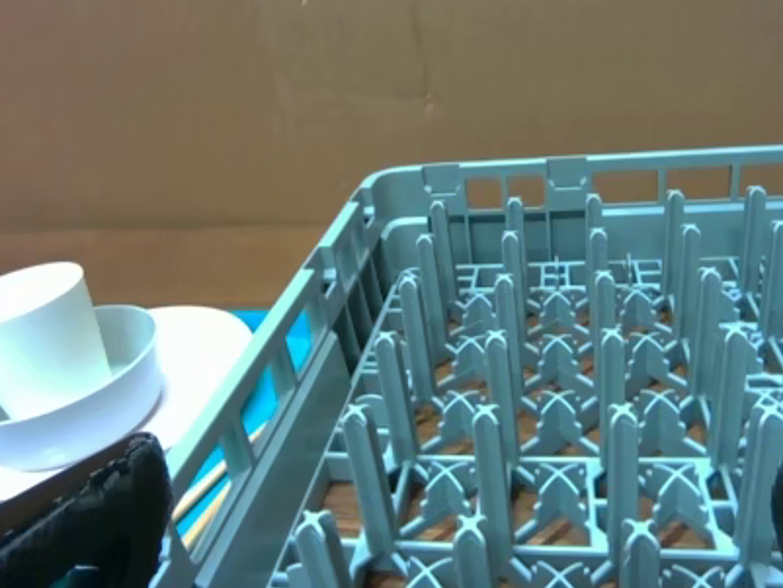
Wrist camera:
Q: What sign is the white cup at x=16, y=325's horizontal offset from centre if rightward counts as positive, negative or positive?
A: Negative.
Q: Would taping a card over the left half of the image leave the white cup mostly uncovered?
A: No.
